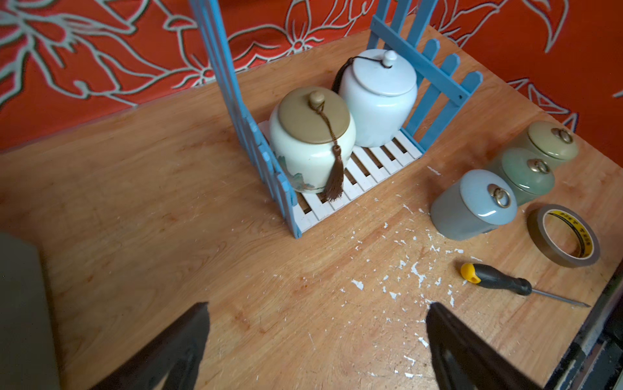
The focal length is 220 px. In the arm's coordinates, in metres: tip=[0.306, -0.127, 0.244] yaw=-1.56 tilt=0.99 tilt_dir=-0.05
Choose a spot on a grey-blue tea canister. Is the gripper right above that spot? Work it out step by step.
Grey-blue tea canister: at (477, 206)
Going straight down, the gripper lands at: (300, 318)
Offset right in the image ≈ 0.232 m
Offset up in the image ≈ 0.120 m
Image right, in the arm's axes = (cos(yaw), sin(yaw)) = (cos(-1.56), sin(-1.56)) = (0.011, -1.000)
Image up, in the arm's axes = (-sin(yaw), cos(yaw)) = (1.000, 0.011)
Move = offset right × image right + offset up × image up = 0.232 × (0.011, -1.000) + 0.120 × (1.000, 0.011) = (0.123, -0.231) m
Goal = tip + move = (0.306, -0.127) + (0.123, -0.231) = (0.429, -0.358) m
Distance to move = √(0.123² + (-0.231)²) = 0.262 m
Lined up (within 0.02 m)? 0.262 ≥ 0.02, so no
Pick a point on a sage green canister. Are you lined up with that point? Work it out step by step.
Sage green canister: at (518, 165)
Going straight down, the gripper lands at: (300, 318)
Offset right in the image ≈ 0.319 m
Offset up in the image ≈ 0.185 m
Image right, in the arm's axes = (cos(yaw), sin(yaw)) = (cos(-1.56), sin(-1.56)) = (0.011, -1.000)
Image up, in the arm's axes = (-sin(yaw), cos(yaw)) = (1.000, 0.011)
Move = offset right × image right + offset up × image up = 0.319 × (0.011, -1.000) + 0.185 × (1.000, 0.011) = (0.189, -0.317) m
Goal = tip + move = (0.306, -0.127) + (0.189, -0.317) = (0.495, -0.444) m
Distance to move = √(0.189² + (-0.317)²) = 0.369 m
Lined up (within 0.02 m)? 0.369 ≥ 0.02, so no
